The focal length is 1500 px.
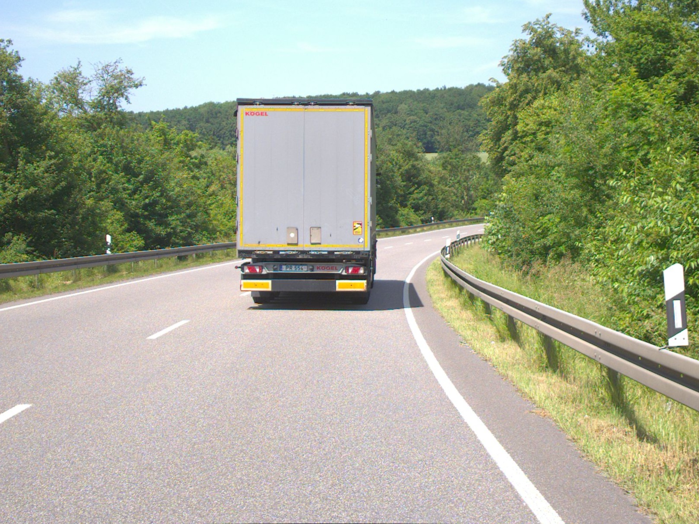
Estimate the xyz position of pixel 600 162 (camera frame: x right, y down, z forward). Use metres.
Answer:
(5.75, -2.26, 34.42)

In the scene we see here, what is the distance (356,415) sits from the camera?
12441 mm

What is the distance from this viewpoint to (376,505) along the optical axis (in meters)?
8.43

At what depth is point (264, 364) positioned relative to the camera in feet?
55.8

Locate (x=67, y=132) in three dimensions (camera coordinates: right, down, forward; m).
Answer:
(-9.05, -4.11, 47.78)

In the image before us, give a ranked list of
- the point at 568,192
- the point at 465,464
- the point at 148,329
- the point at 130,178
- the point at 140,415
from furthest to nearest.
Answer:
1. the point at 130,178
2. the point at 568,192
3. the point at 148,329
4. the point at 140,415
5. the point at 465,464

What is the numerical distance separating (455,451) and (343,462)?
0.88m

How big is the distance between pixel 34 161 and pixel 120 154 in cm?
1376

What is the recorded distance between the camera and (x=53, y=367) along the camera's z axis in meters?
16.4

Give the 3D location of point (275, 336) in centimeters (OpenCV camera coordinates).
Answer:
(-107, 107, 2167)

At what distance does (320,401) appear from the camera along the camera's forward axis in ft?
44.0

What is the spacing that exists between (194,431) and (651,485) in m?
3.90

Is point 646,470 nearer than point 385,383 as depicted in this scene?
Yes

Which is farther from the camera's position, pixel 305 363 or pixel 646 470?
pixel 305 363

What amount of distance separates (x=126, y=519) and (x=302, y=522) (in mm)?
927

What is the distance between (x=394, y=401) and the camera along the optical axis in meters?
13.5

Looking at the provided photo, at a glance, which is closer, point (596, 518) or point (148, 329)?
point (596, 518)

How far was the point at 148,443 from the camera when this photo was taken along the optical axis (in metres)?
10.7

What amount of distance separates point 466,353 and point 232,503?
10.8 metres

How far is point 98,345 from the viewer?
63.6 feet

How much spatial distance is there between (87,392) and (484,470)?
5.49m

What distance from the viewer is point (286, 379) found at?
50.2 feet

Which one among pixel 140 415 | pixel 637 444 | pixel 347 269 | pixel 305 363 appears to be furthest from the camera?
pixel 347 269
